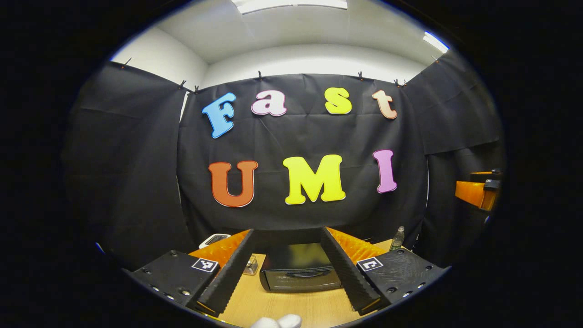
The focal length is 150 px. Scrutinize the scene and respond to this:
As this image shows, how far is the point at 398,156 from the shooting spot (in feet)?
2.425

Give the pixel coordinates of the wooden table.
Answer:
[254,303]

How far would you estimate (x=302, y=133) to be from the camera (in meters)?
0.796

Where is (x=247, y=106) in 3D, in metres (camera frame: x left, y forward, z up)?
(0.266, 0.815, 0.441)

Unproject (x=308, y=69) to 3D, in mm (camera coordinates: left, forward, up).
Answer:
(-152, 918, 901)

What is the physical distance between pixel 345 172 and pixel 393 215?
1.607 feet

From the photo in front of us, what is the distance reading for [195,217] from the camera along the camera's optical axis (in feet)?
2.453

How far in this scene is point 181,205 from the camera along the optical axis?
0.730m

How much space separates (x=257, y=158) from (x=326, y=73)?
36.38 inches

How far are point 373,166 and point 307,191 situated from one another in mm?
420

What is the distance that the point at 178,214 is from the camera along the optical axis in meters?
0.677

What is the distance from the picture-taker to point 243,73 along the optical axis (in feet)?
3.182

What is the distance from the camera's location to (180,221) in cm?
67.6

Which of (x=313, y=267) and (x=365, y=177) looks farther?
(x=365, y=177)

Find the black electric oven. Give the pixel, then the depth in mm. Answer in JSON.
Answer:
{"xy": [300, 274], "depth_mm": 309}

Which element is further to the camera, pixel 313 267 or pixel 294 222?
pixel 294 222

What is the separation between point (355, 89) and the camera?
2.670ft

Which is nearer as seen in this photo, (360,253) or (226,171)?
(360,253)

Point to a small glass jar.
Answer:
(249, 265)

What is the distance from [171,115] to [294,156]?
878 millimetres
